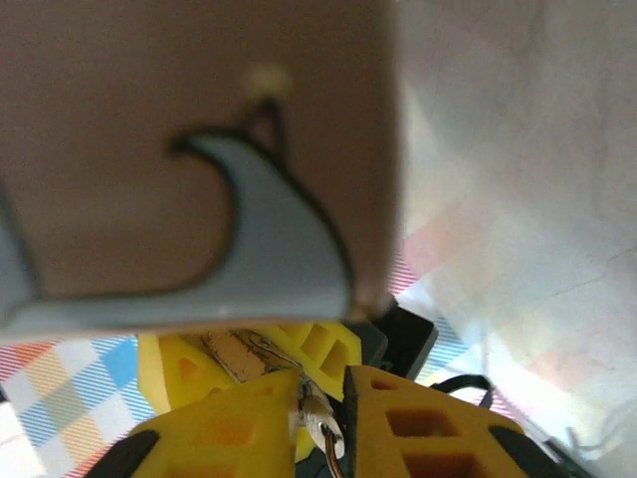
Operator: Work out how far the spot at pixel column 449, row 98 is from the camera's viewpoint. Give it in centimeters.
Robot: It's roughly 19.6 cm from the lens.
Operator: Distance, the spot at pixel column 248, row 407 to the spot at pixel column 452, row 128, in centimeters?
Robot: Roughly 19.2 cm.
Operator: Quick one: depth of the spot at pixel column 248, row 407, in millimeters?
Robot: Maybe 71 mm.
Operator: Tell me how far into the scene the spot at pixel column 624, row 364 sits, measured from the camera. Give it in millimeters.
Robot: Maybe 207 mm.
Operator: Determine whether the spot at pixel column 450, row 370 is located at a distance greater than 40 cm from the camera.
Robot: yes
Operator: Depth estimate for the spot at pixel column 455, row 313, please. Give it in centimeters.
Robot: 59.9 cm from the camera.
